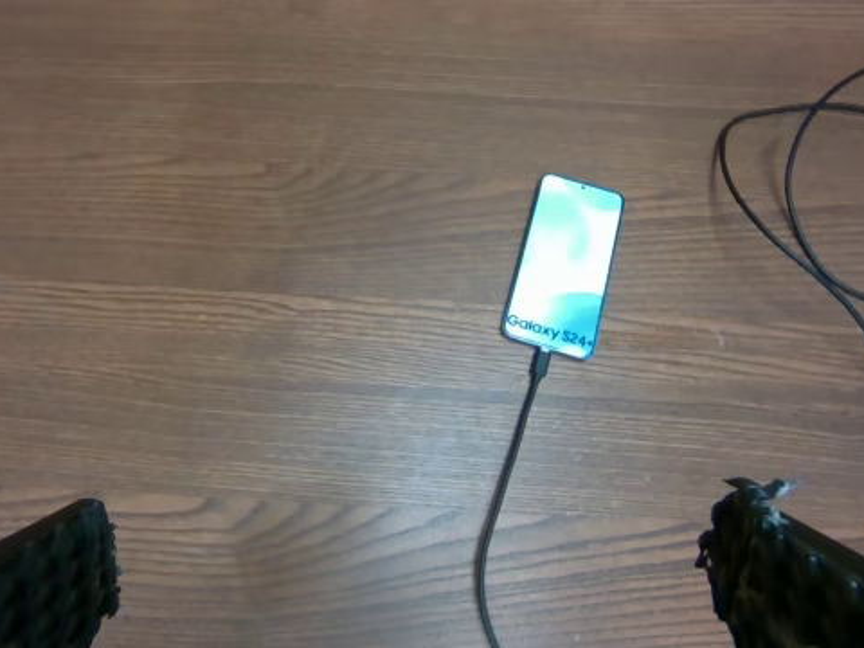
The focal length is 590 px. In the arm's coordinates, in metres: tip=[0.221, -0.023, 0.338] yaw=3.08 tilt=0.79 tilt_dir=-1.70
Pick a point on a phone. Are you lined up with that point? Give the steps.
Phone: at (551, 317)
Going straight down, the gripper lands at: (358, 527)
Gap right in the image ≈ 0.150 m
Gap up in the image ≈ 0.163 m
Image right, in the arm's axes = (cos(yaw), sin(yaw)) = (cos(3.08), sin(3.08)) = (-0.998, 0.062)
Image up, in the arm's axes = (-sin(yaw), cos(yaw)) = (-0.062, -0.998)
Move = gap right × image right + gap up × image up = 0.150 × (-0.998, 0.062) + 0.163 × (-0.062, -0.998) = (-0.160, -0.153) m
Target = tip + move = (0.221, -0.023) + (-0.160, -0.153) = (0.061, -0.176) m
Distance to move = √((-0.160)² + (-0.153)²) = 0.221 m
Lined up (within 0.02 m)? 0.221 ≥ 0.02, so no
